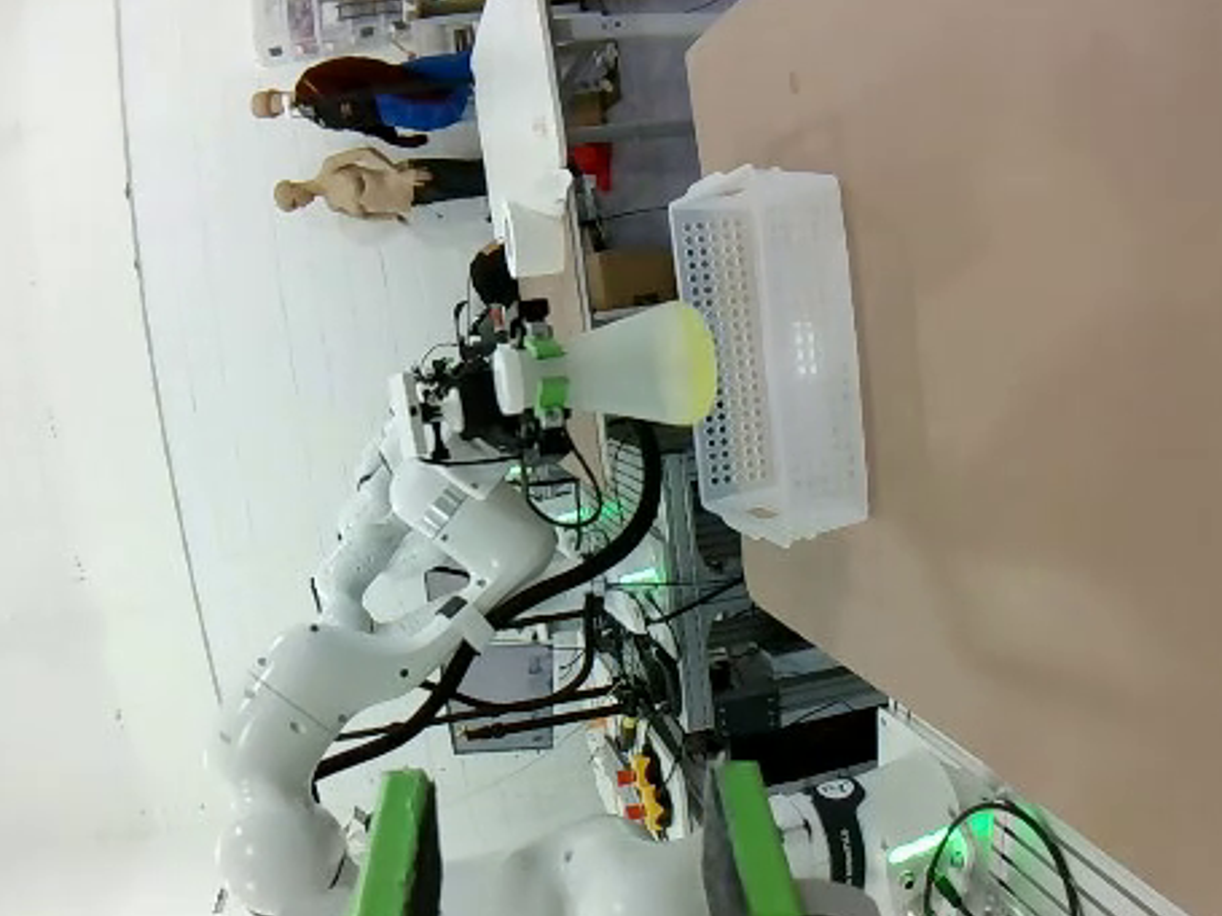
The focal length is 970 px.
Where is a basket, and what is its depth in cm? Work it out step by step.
Pixel: (780, 409)
Endpoints: (751, 167), (791, 543)
Span in pixels = √((791 − 751)² + (543 − 167)²) = 378 px
Actual span ≈ 27.8 cm
Distance from the camera = focal length × actual span ÷ span in pixels = 970 × 27.8 ÷ 378 = 71.3 cm
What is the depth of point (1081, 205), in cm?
41.9
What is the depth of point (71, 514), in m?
4.523
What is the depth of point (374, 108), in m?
3.975
